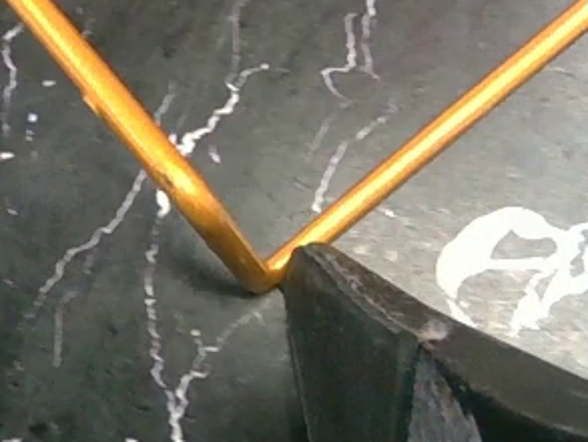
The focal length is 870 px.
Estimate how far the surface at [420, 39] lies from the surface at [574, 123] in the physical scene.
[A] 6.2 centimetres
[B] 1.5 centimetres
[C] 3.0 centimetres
[C]
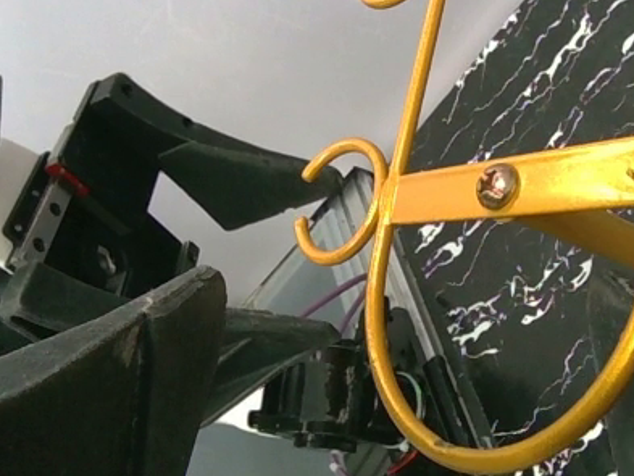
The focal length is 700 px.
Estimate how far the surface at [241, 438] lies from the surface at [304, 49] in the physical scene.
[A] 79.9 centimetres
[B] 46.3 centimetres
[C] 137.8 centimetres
[B]
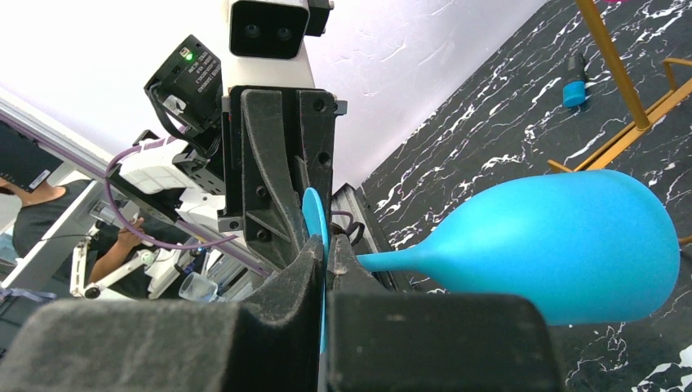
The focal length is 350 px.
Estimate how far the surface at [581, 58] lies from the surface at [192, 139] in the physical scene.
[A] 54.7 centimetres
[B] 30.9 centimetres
[A]
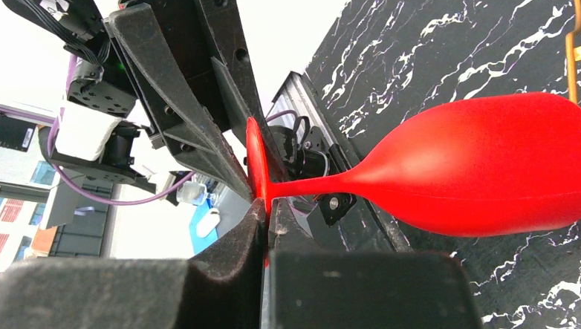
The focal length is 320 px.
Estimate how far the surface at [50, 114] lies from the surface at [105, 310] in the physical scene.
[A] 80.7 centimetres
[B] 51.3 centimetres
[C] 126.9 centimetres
[A]
